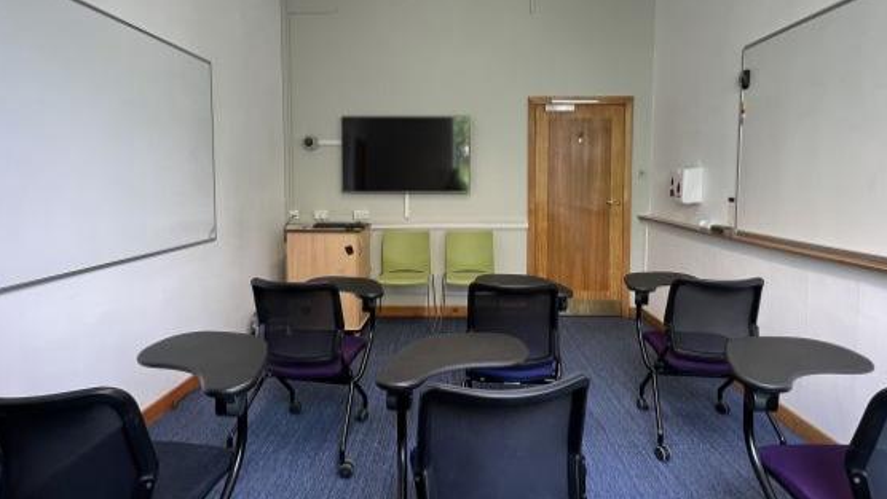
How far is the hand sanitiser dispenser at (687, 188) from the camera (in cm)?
373.2
